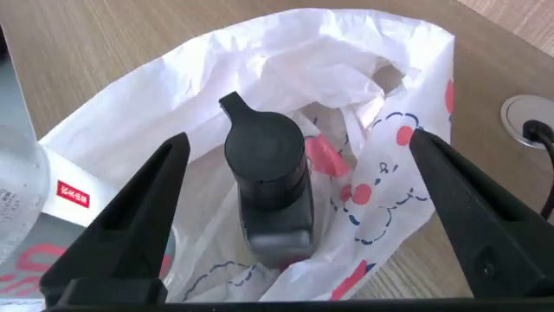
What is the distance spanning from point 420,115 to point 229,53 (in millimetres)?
150

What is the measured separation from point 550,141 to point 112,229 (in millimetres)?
347

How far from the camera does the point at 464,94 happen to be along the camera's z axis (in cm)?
28.8

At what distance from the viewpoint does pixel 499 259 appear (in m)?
0.073

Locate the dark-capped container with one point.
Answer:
[268,191]

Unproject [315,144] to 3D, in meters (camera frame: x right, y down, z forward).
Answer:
(0.034, -0.010, 0.246)

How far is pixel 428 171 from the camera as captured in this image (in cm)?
11.0

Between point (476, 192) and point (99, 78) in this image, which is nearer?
point (476, 192)

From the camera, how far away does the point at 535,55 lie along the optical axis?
0.977 ft

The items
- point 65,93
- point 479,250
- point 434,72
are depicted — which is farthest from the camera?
point 65,93

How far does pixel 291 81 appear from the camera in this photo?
24.9cm

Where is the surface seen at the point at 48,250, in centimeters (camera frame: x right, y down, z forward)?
(-8.3, 3.5, 10.2)

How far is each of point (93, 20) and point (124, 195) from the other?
0.406 metres

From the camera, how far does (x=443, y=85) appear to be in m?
0.186

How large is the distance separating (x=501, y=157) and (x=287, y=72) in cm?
20.8

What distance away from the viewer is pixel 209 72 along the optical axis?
0.757 feet

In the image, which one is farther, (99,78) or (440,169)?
(99,78)

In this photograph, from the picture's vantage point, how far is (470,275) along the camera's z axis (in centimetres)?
8.5
